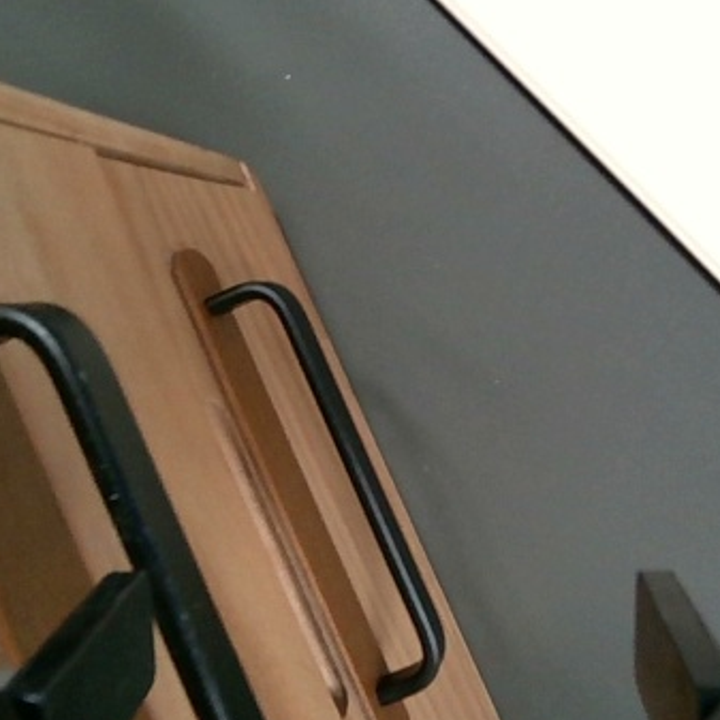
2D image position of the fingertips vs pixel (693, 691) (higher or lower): Higher
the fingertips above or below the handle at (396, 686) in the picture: Above
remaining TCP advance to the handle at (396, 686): 0.143 m
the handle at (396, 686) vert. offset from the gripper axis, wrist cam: Down 0.111 m
